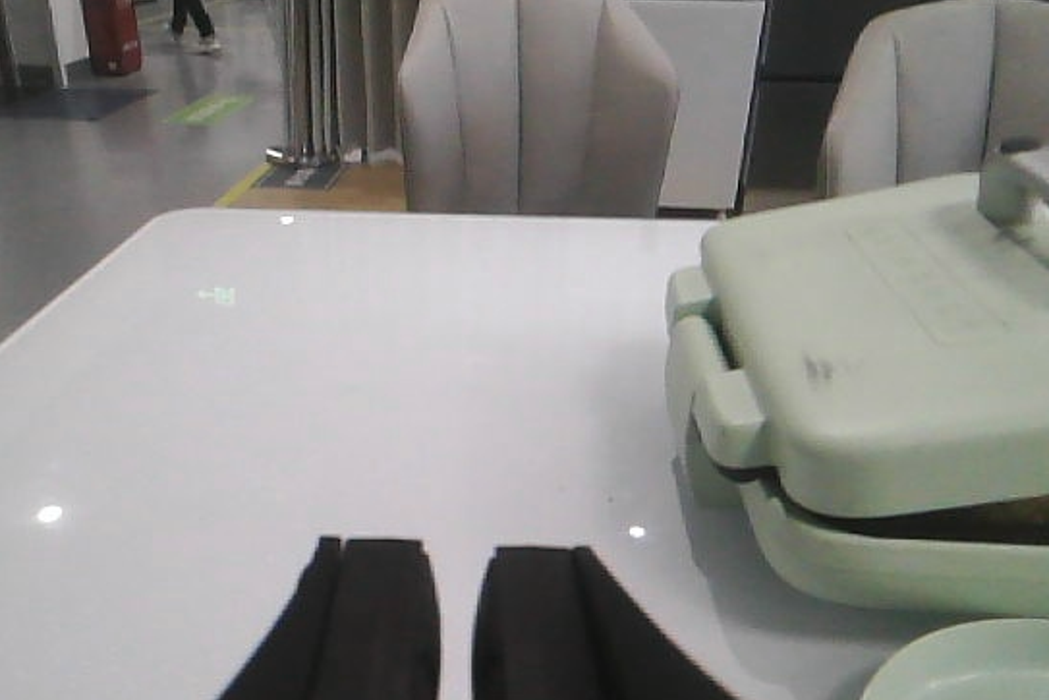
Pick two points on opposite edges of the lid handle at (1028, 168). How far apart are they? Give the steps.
Real span ≈ 3.6 cm
Opposite edges: (1028, 138), (1028, 217)
Apparent span = 217 - 138 = 79 px
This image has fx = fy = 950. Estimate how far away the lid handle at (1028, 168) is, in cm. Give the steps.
Distance = focal length * real span / apparent span = 950 * 3.6 / 79 = 43.3 cm
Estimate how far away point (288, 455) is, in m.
0.51
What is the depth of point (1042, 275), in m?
0.40
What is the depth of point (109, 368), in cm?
60.2
